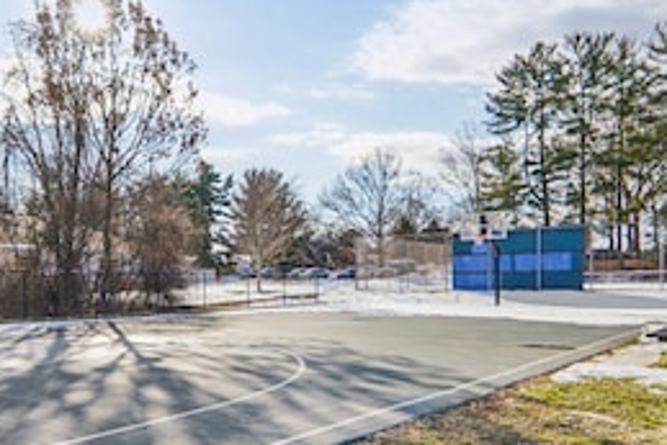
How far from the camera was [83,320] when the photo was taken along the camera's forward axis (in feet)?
60.6

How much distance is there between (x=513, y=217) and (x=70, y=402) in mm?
44959

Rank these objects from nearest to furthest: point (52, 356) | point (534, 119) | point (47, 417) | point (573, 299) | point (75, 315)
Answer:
1. point (47, 417)
2. point (52, 356)
3. point (75, 315)
4. point (573, 299)
5. point (534, 119)

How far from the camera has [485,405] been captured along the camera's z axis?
268 inches

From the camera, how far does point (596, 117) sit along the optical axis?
151ft

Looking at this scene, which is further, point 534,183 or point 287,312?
point 534,183

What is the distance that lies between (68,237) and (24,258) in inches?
65.4

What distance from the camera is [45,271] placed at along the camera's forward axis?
65.3 ft

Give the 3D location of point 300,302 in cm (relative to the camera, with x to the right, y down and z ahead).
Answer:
(-164, 353, 2771)

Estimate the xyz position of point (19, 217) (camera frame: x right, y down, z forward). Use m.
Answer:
(-11.04, -0.16, 21.31)

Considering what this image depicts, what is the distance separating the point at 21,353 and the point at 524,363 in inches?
325

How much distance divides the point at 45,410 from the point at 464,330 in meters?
10.3

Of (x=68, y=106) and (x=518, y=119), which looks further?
(x=518, y=119)

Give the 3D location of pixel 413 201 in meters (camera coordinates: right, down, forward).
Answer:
(6.24, -1.41, 58.34)

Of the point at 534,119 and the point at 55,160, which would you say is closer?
the point at 55,160

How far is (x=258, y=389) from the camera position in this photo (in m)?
7.43

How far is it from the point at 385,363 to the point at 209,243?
4839 centimetres

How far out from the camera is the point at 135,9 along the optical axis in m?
22.1

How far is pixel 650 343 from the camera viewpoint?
11916mm

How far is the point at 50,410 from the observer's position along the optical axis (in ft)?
20.5

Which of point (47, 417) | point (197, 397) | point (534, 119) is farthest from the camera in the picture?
point (534, 119)

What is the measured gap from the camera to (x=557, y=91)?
154 ft

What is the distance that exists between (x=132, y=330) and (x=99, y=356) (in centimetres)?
498
